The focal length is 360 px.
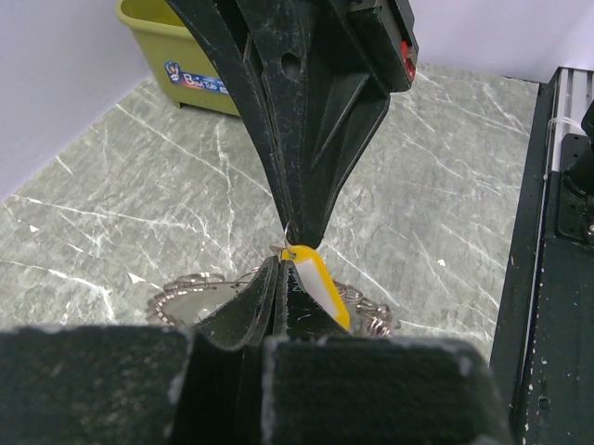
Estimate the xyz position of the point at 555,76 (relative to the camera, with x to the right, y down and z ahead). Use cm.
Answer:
(47.3, -27.1, 65.5)

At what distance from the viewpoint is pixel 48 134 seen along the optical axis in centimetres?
59.9

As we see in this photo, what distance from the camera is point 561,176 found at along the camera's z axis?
1.638ft

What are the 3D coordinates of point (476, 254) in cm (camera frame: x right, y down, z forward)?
(22.5, 3.7, 44.9)

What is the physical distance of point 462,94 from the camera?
2.075 ft

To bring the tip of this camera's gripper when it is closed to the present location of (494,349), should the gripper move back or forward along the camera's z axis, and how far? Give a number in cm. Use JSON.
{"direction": "forward", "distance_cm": 23.5}

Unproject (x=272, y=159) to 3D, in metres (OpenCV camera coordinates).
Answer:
(-0.009, -0.026, 0.147)

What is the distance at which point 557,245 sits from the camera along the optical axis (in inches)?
17.53

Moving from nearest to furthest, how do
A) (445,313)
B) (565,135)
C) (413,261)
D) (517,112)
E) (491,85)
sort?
(445,313)
(413,261)
(565,135)
(517,112)
(491,85)

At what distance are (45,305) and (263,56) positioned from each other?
474 mm

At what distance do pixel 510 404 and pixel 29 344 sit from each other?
0.43 metres

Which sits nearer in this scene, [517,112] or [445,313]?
[445,313]

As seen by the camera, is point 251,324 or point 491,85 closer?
point 251,324

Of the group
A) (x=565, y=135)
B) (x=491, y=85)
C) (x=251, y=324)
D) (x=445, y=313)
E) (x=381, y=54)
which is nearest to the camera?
(x=251, y=324)

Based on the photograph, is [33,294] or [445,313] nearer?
[445,313]

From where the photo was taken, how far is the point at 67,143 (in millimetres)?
630

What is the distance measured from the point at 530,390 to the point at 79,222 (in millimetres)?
596

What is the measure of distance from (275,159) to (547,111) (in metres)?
0.64

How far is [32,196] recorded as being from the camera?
22.11 inches

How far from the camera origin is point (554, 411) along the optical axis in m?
0.34

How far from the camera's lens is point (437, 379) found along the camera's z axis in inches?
1.21

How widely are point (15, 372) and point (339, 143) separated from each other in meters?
0.15

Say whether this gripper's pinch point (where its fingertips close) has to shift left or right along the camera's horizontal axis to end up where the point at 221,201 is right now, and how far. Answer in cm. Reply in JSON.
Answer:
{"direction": "left", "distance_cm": 10.2}

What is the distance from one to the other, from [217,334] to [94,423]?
47 millimetres

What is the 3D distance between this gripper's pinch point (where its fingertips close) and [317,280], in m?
0.02

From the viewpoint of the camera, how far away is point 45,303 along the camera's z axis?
451 mm

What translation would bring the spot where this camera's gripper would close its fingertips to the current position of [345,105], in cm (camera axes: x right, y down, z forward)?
(2.7, -6.7, 0.1)
